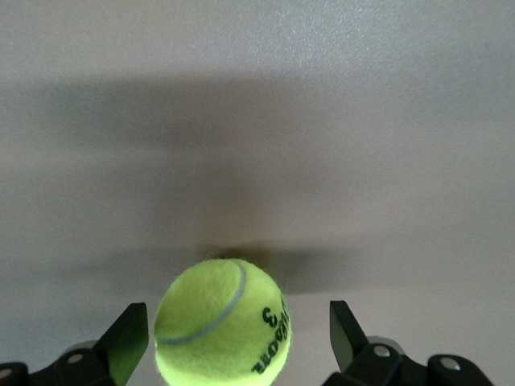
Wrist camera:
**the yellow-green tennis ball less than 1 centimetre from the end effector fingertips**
No.

